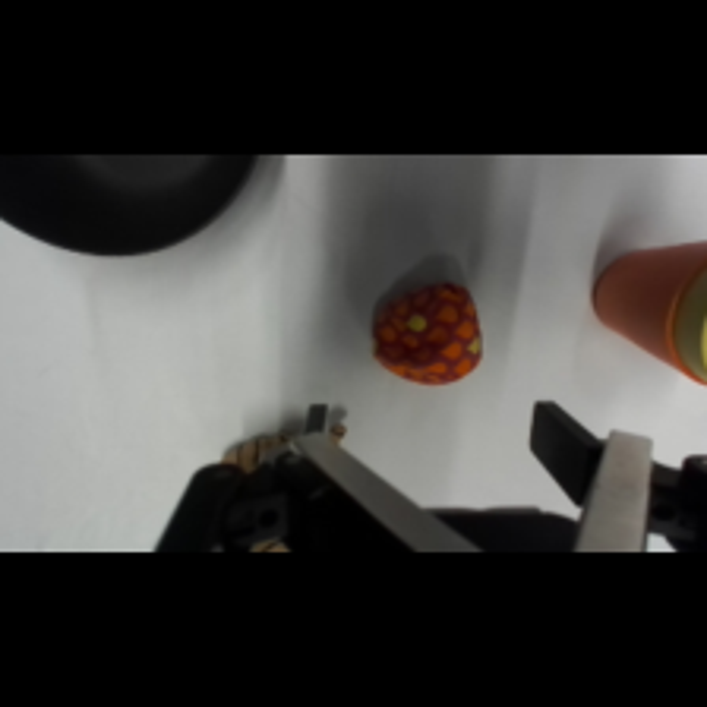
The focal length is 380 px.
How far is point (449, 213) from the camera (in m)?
0.258
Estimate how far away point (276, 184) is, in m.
0.250
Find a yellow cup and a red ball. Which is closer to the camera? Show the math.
Yellow cup: at (654, 304), depth ≈ 21.2 cm
Red ball: at (427, 332), depth ≈ 23.7 cm
Depths: 21.2 < 23.7
Closer to the camera: yellow cup
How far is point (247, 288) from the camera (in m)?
0.269
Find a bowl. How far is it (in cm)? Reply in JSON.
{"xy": [118, 203], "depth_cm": 24.1}
